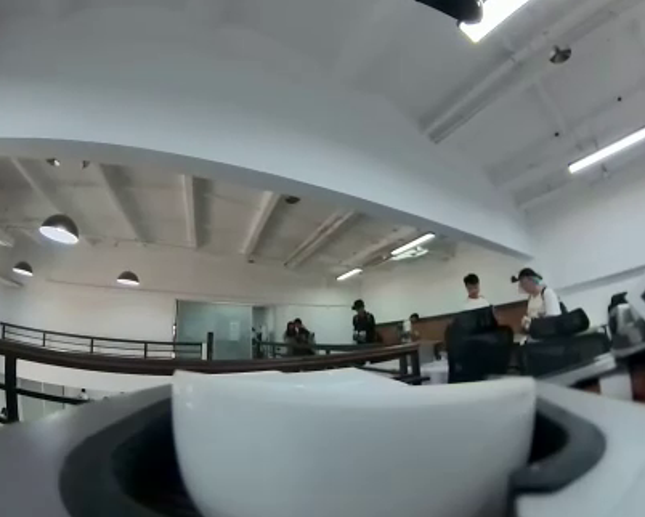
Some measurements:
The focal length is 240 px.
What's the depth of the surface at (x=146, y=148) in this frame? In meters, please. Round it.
1.24 meters.
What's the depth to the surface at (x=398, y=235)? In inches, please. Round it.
208 inches.
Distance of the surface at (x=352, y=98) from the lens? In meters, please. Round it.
2.24 meters.
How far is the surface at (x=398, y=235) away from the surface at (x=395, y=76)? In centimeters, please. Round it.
356 centimeters.
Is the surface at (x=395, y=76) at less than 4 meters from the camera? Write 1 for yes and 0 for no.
1
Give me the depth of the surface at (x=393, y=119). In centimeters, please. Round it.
248 centimeters.
